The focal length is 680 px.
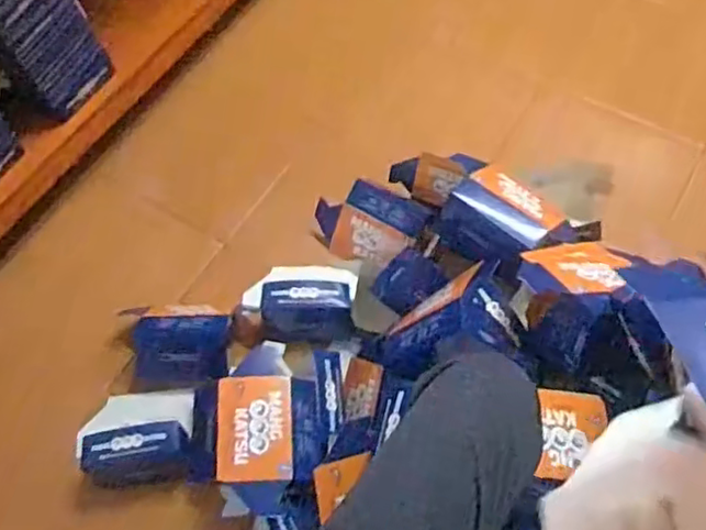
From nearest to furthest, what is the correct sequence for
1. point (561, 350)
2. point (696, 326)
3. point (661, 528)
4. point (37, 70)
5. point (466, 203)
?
point (696, 326), point (661, 528), point (561, 350), point (466, 203), point (37, 70)

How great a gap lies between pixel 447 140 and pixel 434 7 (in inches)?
14.80

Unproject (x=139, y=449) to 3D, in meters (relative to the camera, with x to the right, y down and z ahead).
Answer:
(-0.386, 0.334, 1.228)

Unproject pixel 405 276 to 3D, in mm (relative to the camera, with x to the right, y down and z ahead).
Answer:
(99, 22, 1300)

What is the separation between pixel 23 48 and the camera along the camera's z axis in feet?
4.461

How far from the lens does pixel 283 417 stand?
46.33 inches

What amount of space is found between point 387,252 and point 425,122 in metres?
0.517

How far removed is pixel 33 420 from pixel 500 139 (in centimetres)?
127.7

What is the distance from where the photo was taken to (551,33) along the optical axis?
6.149 feet

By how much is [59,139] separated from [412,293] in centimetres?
84.7

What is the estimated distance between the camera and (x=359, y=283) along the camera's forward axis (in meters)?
1.433

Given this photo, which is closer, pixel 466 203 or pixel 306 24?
pixel 466 203

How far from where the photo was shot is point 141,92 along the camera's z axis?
5.239ft

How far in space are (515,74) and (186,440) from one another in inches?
48.48

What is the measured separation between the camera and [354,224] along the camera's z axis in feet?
4.769

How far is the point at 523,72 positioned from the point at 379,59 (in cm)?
38.0

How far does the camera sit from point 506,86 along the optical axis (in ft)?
5.815

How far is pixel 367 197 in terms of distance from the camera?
144.5cm

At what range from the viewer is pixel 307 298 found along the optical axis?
1.350m

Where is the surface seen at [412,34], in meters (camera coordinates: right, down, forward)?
(0.156, -0.609, 1.822)

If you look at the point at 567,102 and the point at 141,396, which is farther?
the point at 567,102

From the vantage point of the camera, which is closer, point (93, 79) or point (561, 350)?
point (561, 350)

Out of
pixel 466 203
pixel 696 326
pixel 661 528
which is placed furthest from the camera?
pixel 466 203
